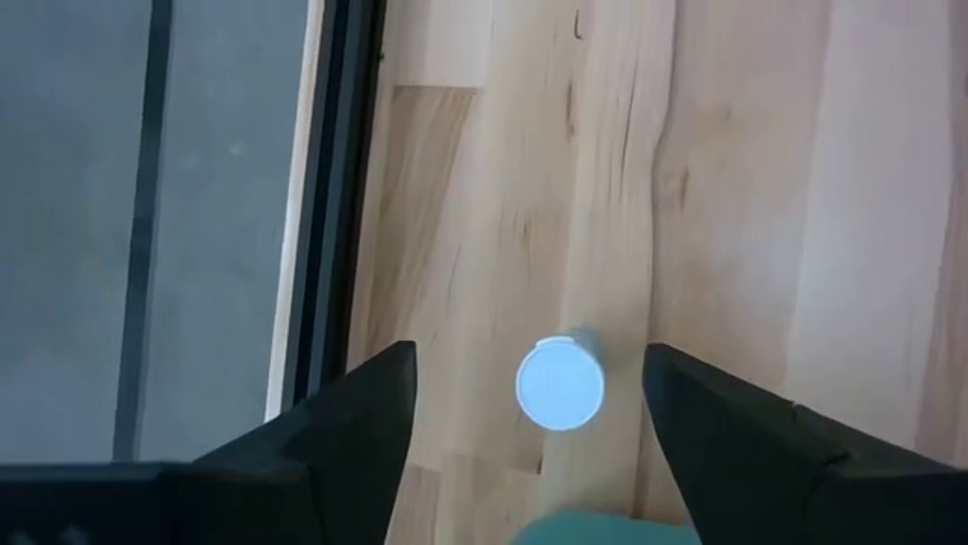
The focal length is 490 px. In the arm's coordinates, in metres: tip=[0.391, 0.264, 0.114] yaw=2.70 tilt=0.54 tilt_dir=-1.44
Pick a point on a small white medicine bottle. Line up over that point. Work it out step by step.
Small white medicine bottle: pixel (560, 385)
Spot straight below the gripper: (560, 354)
Error right in the picture ≈ 0.000 m
Error up in the picture ≈ -0.009 m
Picture right, in the arm's axes = (cos(yaw), sin(yaw)) = (cos(2.70), sin(2.70)) = (-0.904, 0.427)
Picture up, in the arm's axes = (-sin(yaw), cos(yaw)) = (-0.427, -0.904)
Move = error right × picture right + error up × picture up = 0.000 × (-0.904, 0.427) + (-0.009) × (-0.427, -0.904) = (0.004, 0.008) m
New position = tip + move = (0.391, 0.264) + (0.004, 0.008) = (0.395, 0.272) m
Distance to move = √(0.004² + 0.008²) = 0.009 m
Lined up before the move (within 0.02 m)? 0.009 < 0.02, so yes
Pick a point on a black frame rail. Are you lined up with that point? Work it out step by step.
Black frame rail: pixel (341, 180)
Spot straight below the gripper: (560, 354)
Error right in the picture ≈ -0.097 m
Error up in the picture ≈ 0.069 m
Picture right, in the arm's axes = (cos(yaw), sin(yaw)) = (cos(2.70), sin(2.70)) = (-0.904, 0.427)
Picture up, in the arm's axes = (-sin(yaw), cos(yaw)) = (-0.427, -0.904)
Move = error right × picture right + error up × picture up = -0.097 × (-0.904, 0.427) + 0.069 × (-0.427, -0.904) = (0.058, -0.104) m
New position = tip + move = (0.391, 0.264) + (0.058, -0.104) = (0.449, 0.160) m
Distance to move = √(0.058² + (-0.104)²) = 0.119 m
Lined up (within 0.02 m)? 0.119 ≥ 0.02, so no
